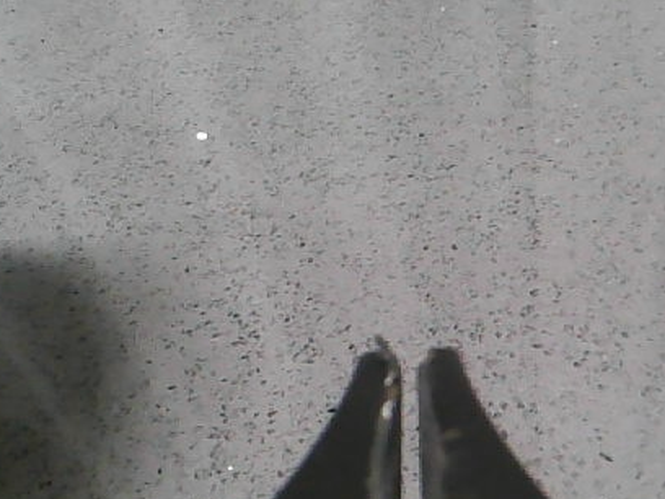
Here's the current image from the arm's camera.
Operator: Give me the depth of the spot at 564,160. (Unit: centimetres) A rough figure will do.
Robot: 35
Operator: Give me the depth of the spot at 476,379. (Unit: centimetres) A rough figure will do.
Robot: 27
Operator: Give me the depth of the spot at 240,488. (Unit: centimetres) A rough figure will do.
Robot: 26
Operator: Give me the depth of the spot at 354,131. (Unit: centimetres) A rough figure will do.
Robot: 39
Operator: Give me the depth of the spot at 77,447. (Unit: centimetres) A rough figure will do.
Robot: 28
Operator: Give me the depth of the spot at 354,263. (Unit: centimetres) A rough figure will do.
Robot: 32
